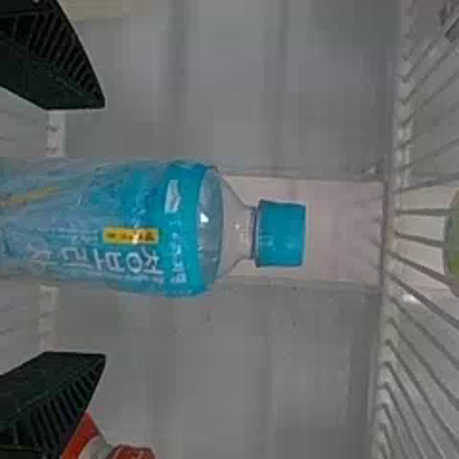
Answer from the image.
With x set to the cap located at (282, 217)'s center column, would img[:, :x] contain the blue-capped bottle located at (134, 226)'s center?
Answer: yes
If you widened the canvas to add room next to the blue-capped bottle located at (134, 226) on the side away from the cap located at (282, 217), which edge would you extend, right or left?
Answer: left
